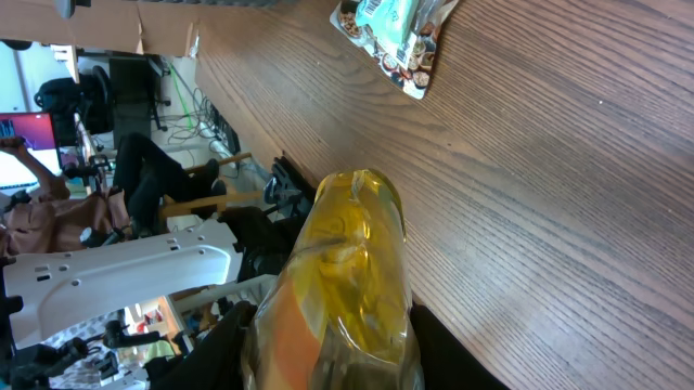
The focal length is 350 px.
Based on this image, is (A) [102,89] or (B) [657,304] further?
(A) [102,89]

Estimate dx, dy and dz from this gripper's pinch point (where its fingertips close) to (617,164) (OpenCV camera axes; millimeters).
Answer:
(206, -57, 167)

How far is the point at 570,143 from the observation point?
28.3 cm

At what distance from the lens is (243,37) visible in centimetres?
64.9

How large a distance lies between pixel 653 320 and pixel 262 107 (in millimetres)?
589

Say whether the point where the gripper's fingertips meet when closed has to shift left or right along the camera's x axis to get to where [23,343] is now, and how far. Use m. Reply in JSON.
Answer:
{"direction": "left", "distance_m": 0.269}

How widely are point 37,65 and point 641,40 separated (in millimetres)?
5190

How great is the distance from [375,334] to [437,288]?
1.174 ft

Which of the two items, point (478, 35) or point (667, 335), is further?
point (478, 35)

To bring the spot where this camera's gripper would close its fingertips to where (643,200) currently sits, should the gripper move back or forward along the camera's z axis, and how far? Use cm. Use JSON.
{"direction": "forward", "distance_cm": 16.0}

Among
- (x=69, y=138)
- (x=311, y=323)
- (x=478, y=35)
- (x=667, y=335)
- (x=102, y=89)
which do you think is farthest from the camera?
(x=102, y=89)

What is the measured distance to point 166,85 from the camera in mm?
3638

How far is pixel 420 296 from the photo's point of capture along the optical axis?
1.420 feet

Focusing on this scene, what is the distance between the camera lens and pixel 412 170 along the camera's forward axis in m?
0.41

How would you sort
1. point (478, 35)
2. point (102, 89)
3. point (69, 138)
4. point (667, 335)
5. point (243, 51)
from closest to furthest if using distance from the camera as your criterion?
1. point (667, 335)
2. point (478, 35)
3. point (243, 51)
4. point (69, 138)
5. point (102, 89)

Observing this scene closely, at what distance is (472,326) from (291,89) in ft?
1.39

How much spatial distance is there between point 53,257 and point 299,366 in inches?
13.88

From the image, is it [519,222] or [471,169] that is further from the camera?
[471,169]

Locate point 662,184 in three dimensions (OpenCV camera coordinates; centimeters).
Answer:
(22.4, -0.6, 24.5)

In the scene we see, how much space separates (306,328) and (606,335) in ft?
1.05

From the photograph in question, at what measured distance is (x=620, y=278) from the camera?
27.3 cm

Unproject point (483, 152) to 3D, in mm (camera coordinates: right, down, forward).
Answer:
(135, -40, 341)

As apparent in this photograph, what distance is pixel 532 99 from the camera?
0.979 feet

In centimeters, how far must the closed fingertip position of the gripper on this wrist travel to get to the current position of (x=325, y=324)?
2.0

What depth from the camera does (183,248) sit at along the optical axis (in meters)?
0.38

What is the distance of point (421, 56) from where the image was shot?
13.48 inches

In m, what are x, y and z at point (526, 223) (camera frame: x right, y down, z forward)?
(0.167, 0.028, 0.321)
